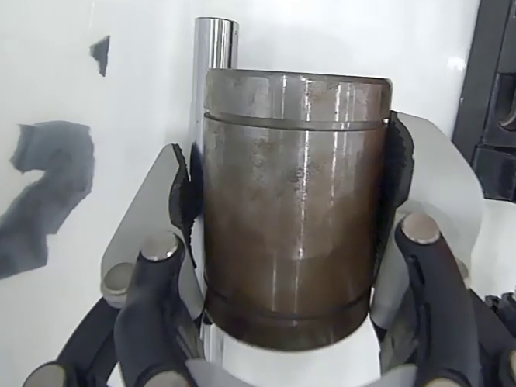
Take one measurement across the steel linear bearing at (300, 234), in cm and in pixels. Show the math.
True size: about 6.8 cm
Endpoints: (293, 351), (311, 74)
Apparent size = sqrt((311 - 293)^2 + (351 - 74)^2) = 278 px
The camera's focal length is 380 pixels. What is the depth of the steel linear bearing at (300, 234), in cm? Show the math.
Depth = focal length * true size / apparent size = 380 * 6.8 / 278 = 9.3 cm
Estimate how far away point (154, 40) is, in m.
0.126
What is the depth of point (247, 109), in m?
0.089
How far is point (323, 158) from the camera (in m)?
0.089
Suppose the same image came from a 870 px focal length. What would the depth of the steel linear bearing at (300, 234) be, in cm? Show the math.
Depth = focal length * true size / apparent size = 870 * 6.8 / 278 = 21.3 cm
